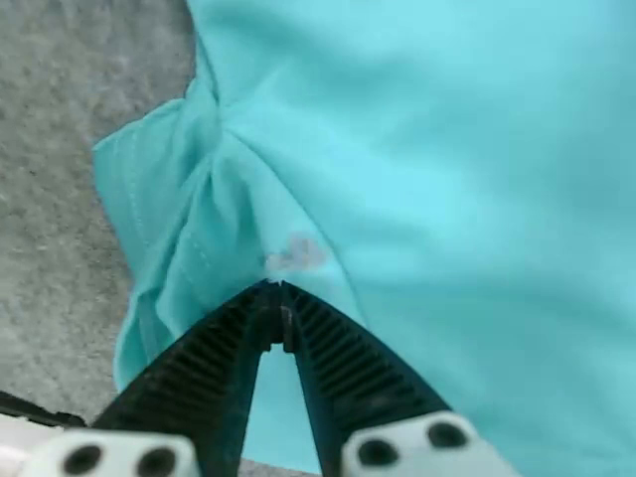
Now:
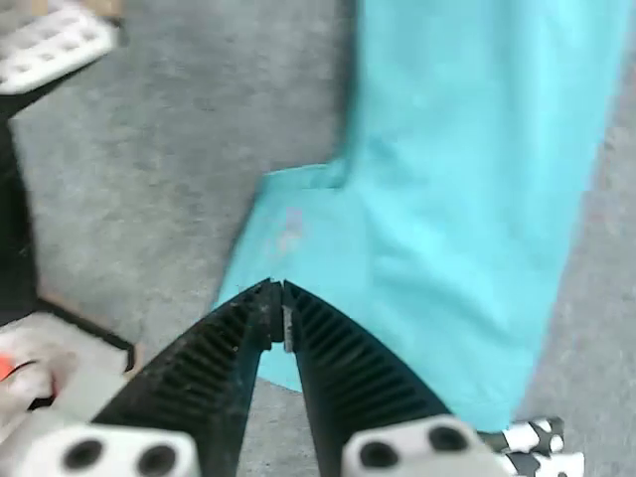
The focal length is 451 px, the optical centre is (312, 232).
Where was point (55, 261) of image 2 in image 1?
out of view
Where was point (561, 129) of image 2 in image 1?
out of view
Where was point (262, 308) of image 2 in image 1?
on the gripper
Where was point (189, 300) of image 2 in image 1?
[99, 356]
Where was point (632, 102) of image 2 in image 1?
out of view
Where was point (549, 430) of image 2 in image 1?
out of view
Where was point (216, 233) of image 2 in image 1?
[78, 261]
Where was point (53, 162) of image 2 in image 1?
out of view
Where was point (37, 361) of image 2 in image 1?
out of view
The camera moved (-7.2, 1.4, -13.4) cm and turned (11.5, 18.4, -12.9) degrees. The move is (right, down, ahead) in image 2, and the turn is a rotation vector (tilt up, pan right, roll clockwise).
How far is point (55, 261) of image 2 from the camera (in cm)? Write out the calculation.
In image 1: out of view, so can't triangulate
Depth by eye: about 24.3 cm
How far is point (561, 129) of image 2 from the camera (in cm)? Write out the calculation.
In image 1: out of view, so can't triangulate
Depth by eye: about 25.5 cm
